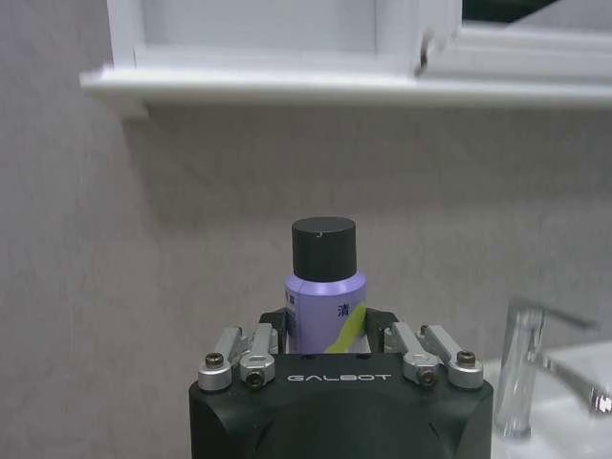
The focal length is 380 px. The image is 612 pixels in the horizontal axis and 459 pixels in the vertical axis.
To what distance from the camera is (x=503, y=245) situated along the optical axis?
584 millimetres

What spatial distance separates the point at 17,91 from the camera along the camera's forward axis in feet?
1.333

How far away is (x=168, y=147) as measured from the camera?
17.67 inches

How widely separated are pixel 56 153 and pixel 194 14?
222 millimetres

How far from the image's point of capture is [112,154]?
437mm

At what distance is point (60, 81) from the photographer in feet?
1.362

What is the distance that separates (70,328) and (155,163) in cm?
22.5

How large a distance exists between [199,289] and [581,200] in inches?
23.99

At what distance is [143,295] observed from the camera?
0.467m

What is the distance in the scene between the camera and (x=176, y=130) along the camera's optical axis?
0.447 meters

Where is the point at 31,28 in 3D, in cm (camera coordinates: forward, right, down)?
(40.2, -29.9, -22.1)

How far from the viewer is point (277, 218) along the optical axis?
0.491 m

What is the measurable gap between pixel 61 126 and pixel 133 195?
0.347 feet

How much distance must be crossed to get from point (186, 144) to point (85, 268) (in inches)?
7.51

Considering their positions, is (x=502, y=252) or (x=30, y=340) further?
(x=502, y=252)

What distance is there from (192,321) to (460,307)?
39.4 cm

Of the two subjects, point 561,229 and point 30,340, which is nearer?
point 30,340

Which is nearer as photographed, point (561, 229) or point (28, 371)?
point (28, 371)

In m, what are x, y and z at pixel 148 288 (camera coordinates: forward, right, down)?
(0.467, -0.199, 0.068)

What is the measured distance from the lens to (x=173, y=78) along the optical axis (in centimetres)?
33.9

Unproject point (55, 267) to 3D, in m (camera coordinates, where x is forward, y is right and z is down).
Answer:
(0.438, -0.297, 0.039)
